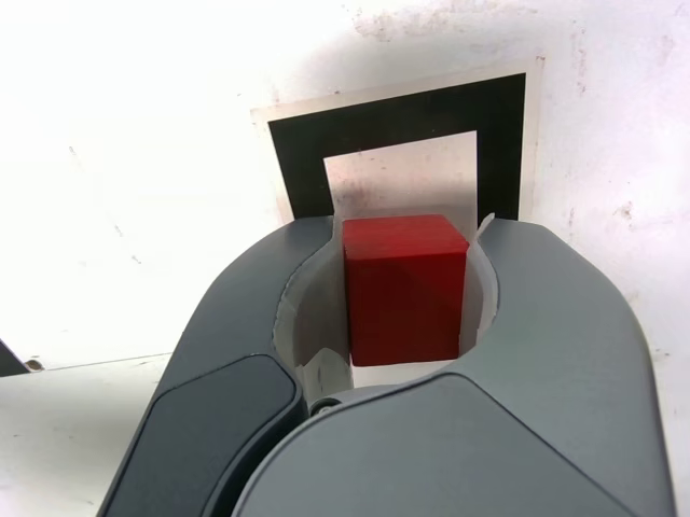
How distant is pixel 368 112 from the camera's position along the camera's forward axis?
0.159 meters

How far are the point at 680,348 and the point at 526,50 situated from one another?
0.645 ft

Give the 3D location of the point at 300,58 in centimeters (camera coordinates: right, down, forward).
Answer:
(-1.5, -7.1, 14.8)

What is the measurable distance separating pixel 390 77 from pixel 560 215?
0.321ft

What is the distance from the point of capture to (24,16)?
140 millimetres

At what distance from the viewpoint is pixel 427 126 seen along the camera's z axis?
0.163 metres

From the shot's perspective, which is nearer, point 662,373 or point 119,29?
point 119,29

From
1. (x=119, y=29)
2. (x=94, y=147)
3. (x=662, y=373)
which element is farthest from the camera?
(x=662, y=373)

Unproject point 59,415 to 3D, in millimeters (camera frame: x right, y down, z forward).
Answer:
(-172, 95, 254)

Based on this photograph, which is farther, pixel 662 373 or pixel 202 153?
pixel 662 373

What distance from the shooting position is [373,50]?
14.7cm

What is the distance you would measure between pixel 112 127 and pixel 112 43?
30 millimetres

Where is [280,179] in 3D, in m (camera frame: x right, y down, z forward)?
(-0.025, -0.033, 0.173)

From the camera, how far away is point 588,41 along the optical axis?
5.80 inches

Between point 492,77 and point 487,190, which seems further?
point 487,190

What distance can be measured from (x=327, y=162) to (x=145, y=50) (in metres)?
0.075

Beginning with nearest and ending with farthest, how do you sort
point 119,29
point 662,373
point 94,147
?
point 119,29, point 94,147, point 662,373

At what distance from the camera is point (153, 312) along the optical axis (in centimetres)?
21.1

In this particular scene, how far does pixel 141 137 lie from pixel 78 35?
1.48 inches

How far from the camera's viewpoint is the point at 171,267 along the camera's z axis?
19.6 centimetres

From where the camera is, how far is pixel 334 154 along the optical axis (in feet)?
0.551

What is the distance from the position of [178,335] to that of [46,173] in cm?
9.6

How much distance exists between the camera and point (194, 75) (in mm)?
151
